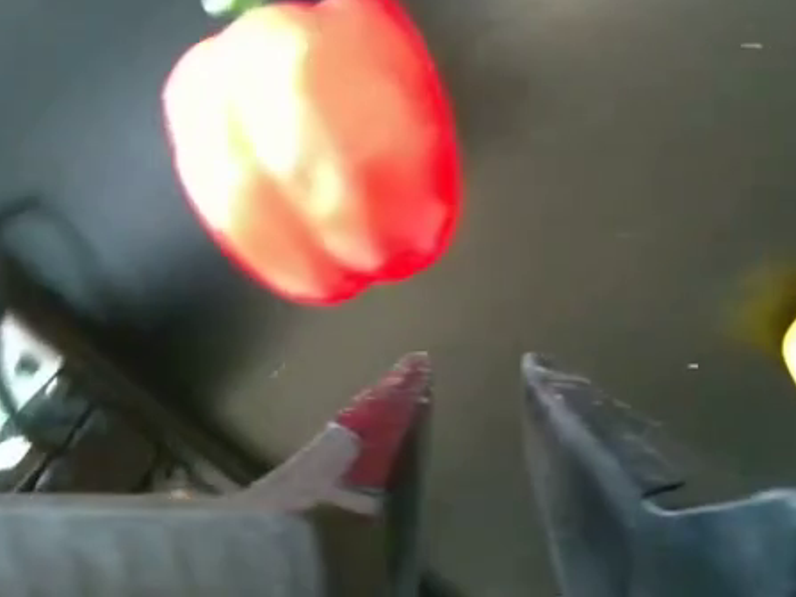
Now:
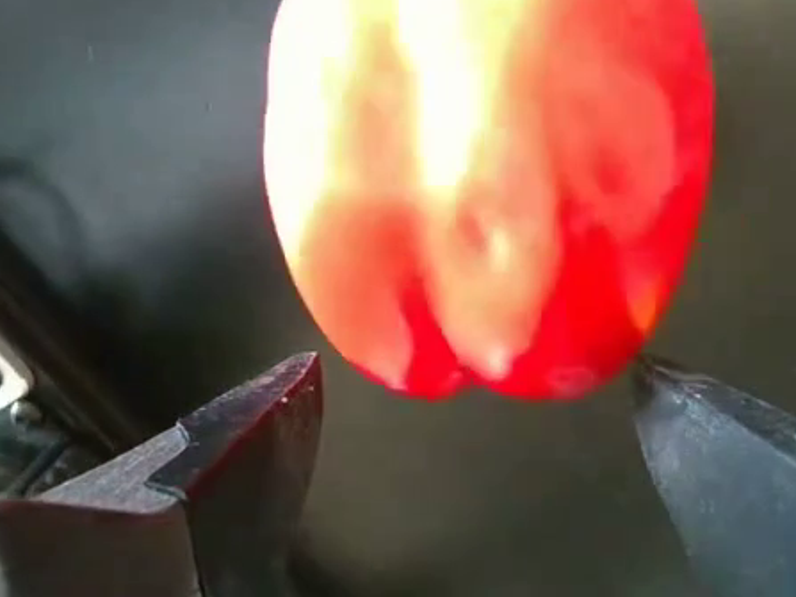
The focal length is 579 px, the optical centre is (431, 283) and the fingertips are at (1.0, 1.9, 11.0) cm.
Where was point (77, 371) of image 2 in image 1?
[105, 362]
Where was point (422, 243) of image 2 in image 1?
[285, 196]
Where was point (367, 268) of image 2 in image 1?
[264, 223]
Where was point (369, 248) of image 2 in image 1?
[259, 209]
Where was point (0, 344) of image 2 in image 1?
[36, 338]
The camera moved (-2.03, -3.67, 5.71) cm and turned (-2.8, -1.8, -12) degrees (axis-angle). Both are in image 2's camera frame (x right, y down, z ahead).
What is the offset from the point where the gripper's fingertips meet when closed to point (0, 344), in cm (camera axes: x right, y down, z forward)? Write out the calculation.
Same point in image 1: (36, 338)
Lens distortion: small
With the camera's turn undone = (36, 338) rotated by (2.8, 1.8, 12) degrees = (62, 229)
Shift in y = 229 - 344 = -115 px
Pixels from centre = 229 - 283 = -54 px
Depth = (focal length * move down - pixels from centre * move ahead) / shift = (579 * (-3.67) - (-54) * 5.71) / (-115) = (-2124.93 - (-308.34)) / (-115) = -1816.59 / (-115) = 15.8 cm
Right of the camera = (x - centre x) * depth / focal length = (0 - 431) * 15.8 / 579 = -11.8 cm
Down from the camera = (y - centre y) * depth / focal length = (344 - 283) * 15.8 / 579 = 1.7 cm
Offset = (right, down, depth) - fingertips = (-11.8, 1.7, 15.8) - (1.0, 1.9, 11.0) = (-12.8, -0.2, 4.8) cm
Between the fingers? no
